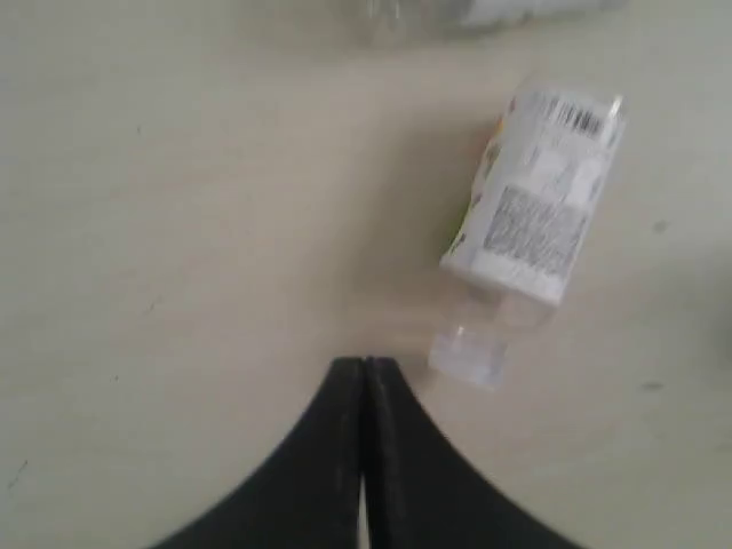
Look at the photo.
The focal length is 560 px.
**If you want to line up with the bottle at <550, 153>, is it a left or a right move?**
right

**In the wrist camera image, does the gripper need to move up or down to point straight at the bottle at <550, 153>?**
up

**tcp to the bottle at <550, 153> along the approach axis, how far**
18.7 cm

